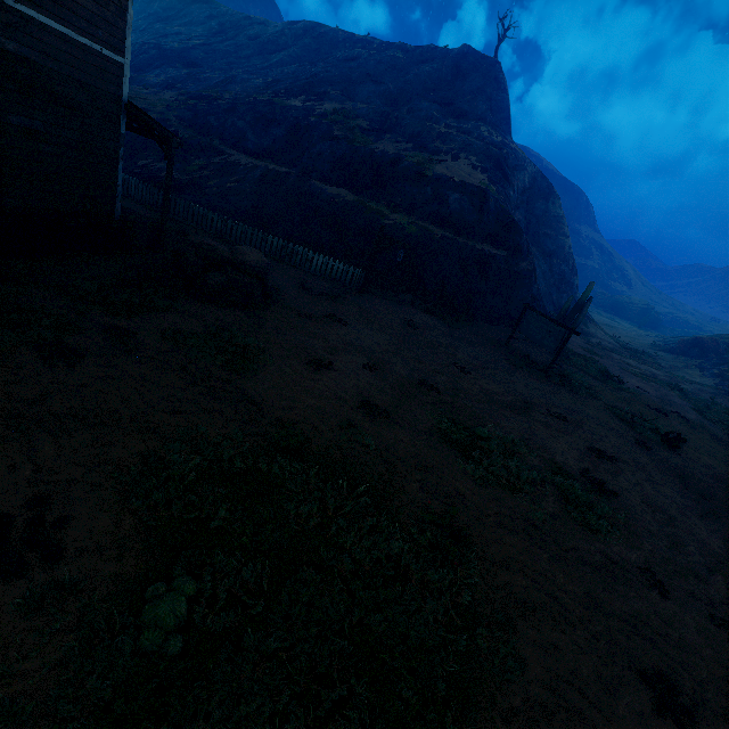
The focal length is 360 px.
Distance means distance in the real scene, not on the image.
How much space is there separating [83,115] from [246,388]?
8263 mm

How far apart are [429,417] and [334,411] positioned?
2.50m

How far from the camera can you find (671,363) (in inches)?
1309

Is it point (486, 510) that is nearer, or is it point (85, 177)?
point (486, 510)

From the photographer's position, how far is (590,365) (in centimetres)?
2048

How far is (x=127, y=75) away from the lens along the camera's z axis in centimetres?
955

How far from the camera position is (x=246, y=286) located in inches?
424

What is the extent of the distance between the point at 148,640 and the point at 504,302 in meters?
22.0

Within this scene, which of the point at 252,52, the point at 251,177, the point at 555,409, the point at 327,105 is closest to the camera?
the point at 555,409

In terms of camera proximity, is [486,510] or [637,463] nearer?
[486,510]

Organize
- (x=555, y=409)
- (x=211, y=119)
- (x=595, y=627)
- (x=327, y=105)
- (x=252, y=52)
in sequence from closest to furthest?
(x=595, y=627) < (x=555, y=409) < (x=211, y=119) < (x=327, y=105) < (x=252, y=52)

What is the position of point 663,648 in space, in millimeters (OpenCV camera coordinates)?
(4086, 3883, 4980)

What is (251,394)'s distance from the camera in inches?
277

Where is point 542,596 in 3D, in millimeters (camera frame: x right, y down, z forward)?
(2487, 3234, 5086)

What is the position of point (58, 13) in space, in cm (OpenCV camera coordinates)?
(-648, -744, 772)

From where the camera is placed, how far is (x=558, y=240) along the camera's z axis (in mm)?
38562

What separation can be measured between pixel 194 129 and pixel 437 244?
20983 millimetres

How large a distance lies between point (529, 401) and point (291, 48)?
51.8 m

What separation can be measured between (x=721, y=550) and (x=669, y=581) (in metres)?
2.82

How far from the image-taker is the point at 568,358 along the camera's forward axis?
19641 millimetres

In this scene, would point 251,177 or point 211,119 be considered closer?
point 251,177

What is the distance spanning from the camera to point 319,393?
26.0 ft

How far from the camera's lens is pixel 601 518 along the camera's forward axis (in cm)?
727
